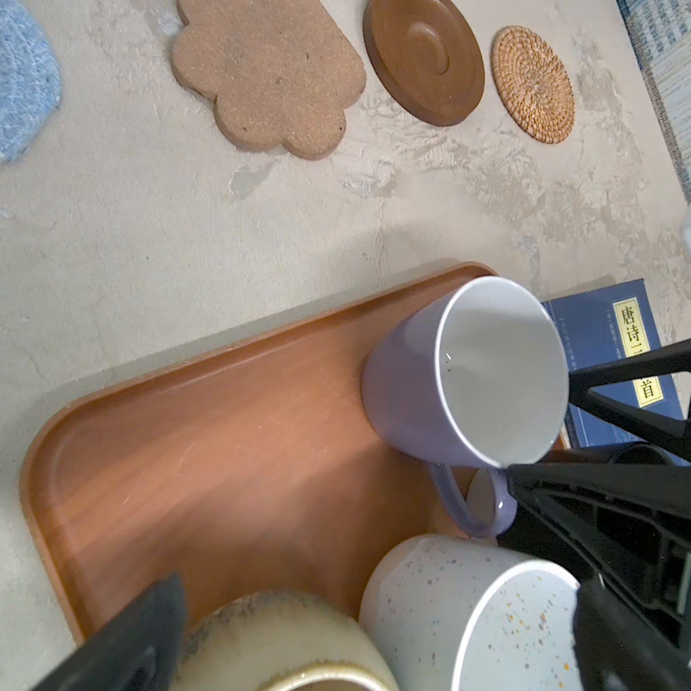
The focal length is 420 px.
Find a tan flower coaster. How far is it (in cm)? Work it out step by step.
Pixel: (264, 56)
Endpoints: (177, 79), (365, 79)
Span in pixels = 365 - 177 = 188 px
Real span ≈ 12.4 cm
Distance = focal length * real span / span in pixels = 420 * 12.4 / 188 = 27.7 cm
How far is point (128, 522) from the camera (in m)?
0.195
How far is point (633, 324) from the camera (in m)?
0.389
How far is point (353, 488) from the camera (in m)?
0.250
